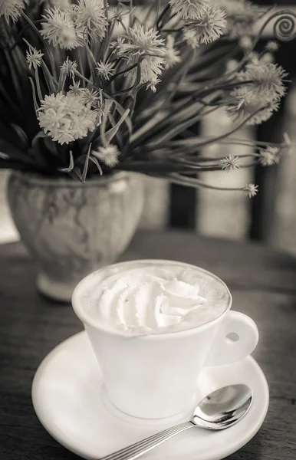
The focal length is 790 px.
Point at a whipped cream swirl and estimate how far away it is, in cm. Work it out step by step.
Location: (146, 300)
Edges: (97, 299), (205, 302)
Apparent span = sqrt((205 - 97)**2 + (302 - 299)**2) = 108 px
Actual span ~ 6.3 cm
Depth = focal length * actual span / apparent span = 790 * 6.3 / 108 = 46.1 cm
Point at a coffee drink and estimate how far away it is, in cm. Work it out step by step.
Location: (153, 297)
Edges: (81, 298), (230, 297)
Apparent span = sqrt((230 - 81)**2 + (298 - 297)**2) = 149 px
Actual span ~ 8.9 cm
Depth = focal length * actual span / apparent span = 790 * 8.9 / 149 = 47.2 cm
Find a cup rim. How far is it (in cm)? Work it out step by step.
Location: (143, 336)
Edges: (71, 303), (231, 303)
Apparent span = 231 - 71 = 160 px
Actual span ~ 9.2 cm
Depth = focal length * actual span / apparent span = 790 * 9.2 / 160 = 45.4 cm
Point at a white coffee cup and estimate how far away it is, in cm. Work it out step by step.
Location: (162, 355)
Edges: (98, 361), (256, 344)
Apparent span = sqrt((256 - 98)**2 + (361 - 344)**2) = 159 px
Actual span ~ 9.4 cm
Depth = focal length * actual span / apparent span = 790 * 9.4 / 159 = 46.7 cm
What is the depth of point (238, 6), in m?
0.604
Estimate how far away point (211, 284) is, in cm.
48.5
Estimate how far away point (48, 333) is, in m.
0.587
